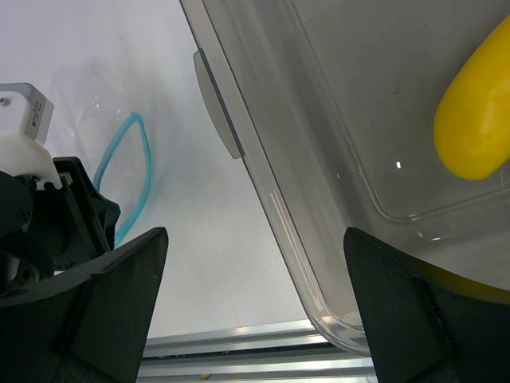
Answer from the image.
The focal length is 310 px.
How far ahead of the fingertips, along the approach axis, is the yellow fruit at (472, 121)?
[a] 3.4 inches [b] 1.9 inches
a

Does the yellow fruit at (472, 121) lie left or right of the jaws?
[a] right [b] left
a

